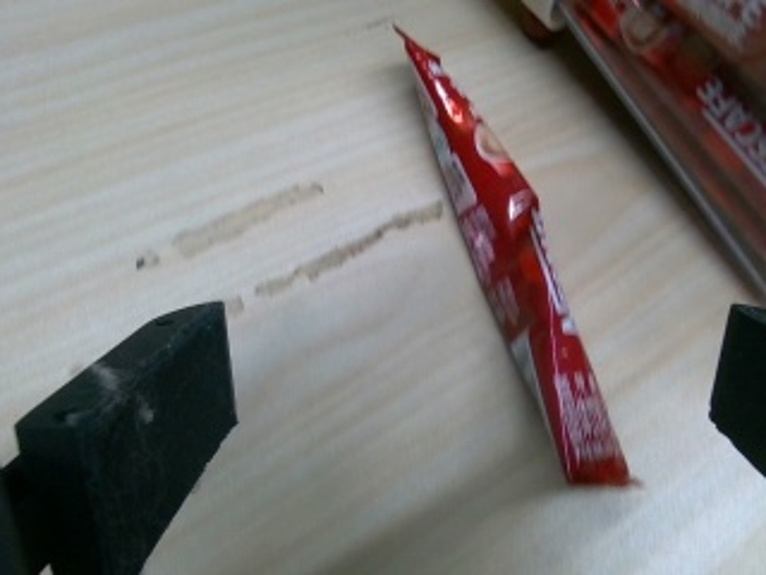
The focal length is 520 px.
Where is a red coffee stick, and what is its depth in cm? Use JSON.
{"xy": [494, 200], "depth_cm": 14.6}
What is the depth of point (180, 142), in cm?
16.0
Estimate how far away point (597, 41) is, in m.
0.163
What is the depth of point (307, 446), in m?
0.126
